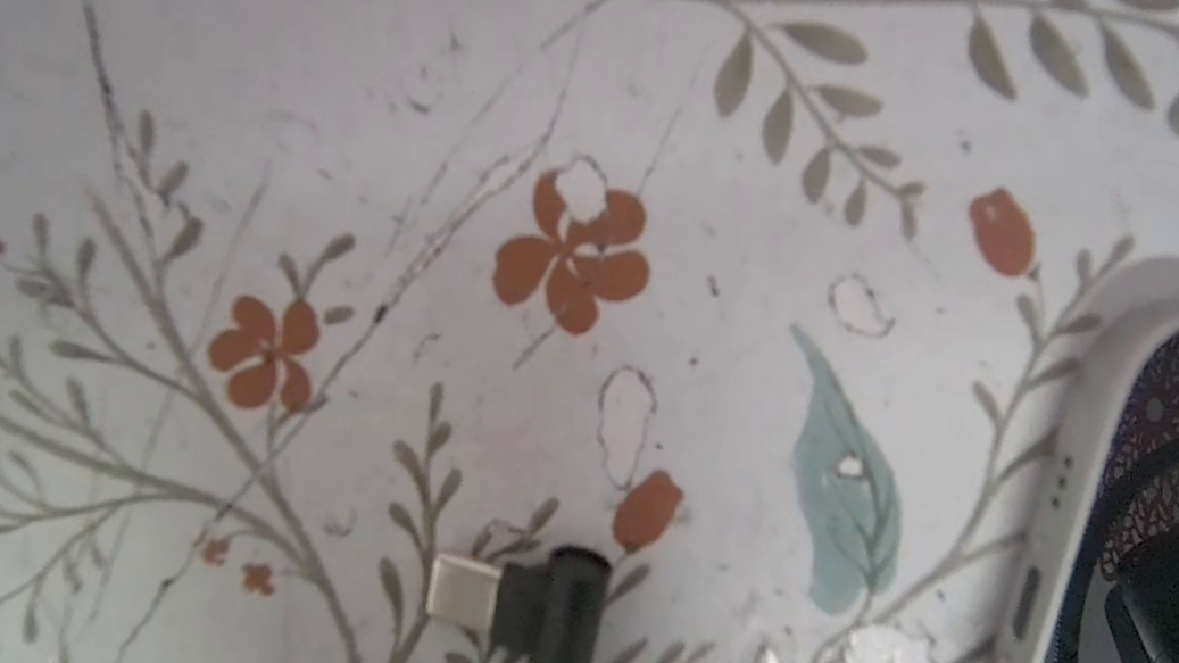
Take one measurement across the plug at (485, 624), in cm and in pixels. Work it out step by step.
Actual size ≈ 2.0 cm
Edges: (426, 611), (595, 648)
Size in pixels = √((595 − 426)² + (648 − 611)²) = 173 px
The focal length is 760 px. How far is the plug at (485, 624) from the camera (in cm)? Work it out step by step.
Depth = focal length × actual size / size in pixels = 760 × 2.0 / 173 = 8.8 cm
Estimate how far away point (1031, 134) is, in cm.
8.6
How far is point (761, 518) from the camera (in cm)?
9.1
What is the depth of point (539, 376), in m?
0.087
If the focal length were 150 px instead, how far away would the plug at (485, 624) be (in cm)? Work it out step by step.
Depth = focal length × actual size / size in pixels = 150 × 2.0 / 173 = 1.7 cm
